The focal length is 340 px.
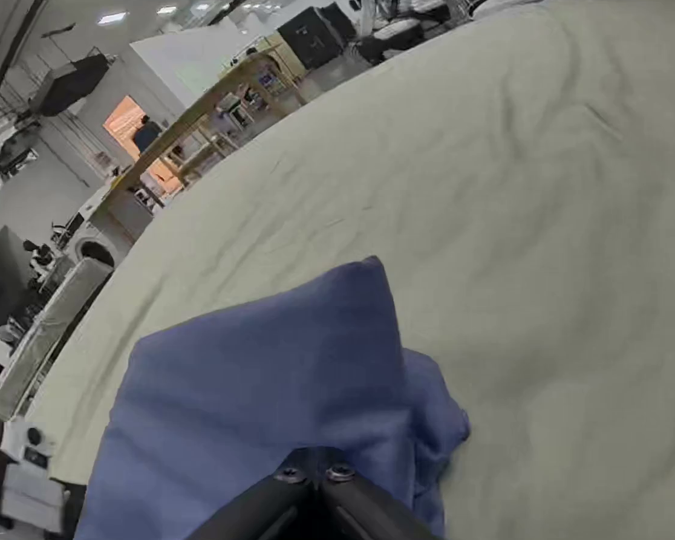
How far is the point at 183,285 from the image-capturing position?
0.429 meters

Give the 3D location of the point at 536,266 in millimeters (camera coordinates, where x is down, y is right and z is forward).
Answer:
(-4, 99, 154)

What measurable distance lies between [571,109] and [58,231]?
3829 millimetres

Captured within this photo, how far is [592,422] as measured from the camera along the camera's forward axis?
92 mm

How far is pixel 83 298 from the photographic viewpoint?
1633 millimetres

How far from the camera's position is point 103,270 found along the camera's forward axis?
5.979 feet

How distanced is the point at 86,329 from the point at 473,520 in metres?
0.949

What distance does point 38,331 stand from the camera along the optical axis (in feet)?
4.307

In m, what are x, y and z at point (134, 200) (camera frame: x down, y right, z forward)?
(-0.654, -1.770, 2.655)

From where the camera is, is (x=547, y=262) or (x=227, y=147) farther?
(x=227, y=147)

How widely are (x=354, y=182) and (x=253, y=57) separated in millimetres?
1676

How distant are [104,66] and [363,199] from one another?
8.085 metres

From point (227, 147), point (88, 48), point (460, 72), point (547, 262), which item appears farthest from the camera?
point (88, 48)

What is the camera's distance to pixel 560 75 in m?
0.276

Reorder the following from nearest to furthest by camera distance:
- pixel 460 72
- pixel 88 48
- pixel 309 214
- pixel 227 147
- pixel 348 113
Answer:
pixel 309 214
pixel 460 72
pixel 348 113
pixel 227 147
pixel 88 48

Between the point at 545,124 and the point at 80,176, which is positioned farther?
the point at 80,176

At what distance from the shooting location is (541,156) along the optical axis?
208 mm

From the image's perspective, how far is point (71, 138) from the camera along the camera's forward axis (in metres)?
5.857

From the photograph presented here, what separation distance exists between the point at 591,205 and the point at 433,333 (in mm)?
117

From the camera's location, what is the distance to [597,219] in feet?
0.489

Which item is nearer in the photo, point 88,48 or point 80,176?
point 88,48

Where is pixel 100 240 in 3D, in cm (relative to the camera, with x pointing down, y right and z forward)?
(-28.5, -189.5, 233.6)

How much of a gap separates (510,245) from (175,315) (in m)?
0.350
